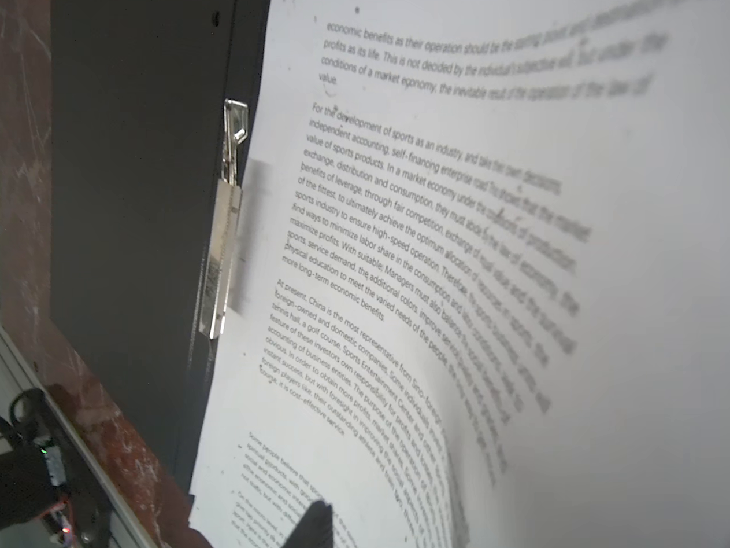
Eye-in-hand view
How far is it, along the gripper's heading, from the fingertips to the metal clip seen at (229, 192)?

about 125 mm

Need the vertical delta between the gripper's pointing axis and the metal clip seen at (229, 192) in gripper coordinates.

45 mm up

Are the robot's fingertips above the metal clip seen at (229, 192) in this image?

no

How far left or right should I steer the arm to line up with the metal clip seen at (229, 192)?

84 mm to the left

